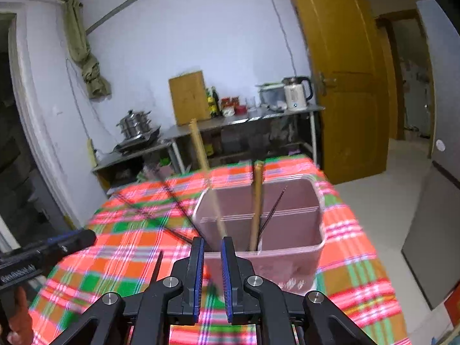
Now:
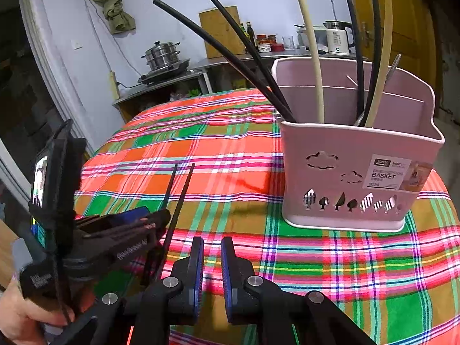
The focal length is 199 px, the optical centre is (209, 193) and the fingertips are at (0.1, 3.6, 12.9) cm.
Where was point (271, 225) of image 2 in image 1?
[209, 301]
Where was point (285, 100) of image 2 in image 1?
[201, 231]
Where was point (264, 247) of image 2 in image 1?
[202, 324]
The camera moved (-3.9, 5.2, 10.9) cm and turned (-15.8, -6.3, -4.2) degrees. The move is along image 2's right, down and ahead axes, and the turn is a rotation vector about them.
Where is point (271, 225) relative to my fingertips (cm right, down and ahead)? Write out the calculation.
In image 1: (209, 301)
Lens distortion: too large to triangulate
Depth ~ 19.1 cm
Right of the camera ~ 6.1 cm
Down from the camera ~ 3.2 cm
From the fingertips = (right, down, depth) - fingertips = (6.1, 3.2, 19.1) - (0.1, 3.6, 12.9) = (6.0, -0.4, 6.2) cm
Between the fingers? no
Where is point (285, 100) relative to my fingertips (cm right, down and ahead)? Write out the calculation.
In image 1: (201, 231)
Lens distortion: too large to triangulate
Depth ~ 12.7 cm
Right of the camera ~ 5.5 cm
Down from the camera ~ -6.8 cm
From the fingertips = (right, down, depth) - fingertips = (5.5, -6.8, 12.7) - (0.1, 3.6, 12.9) = (5.4, -10.4, -0.2) cm
Between the fingers? no
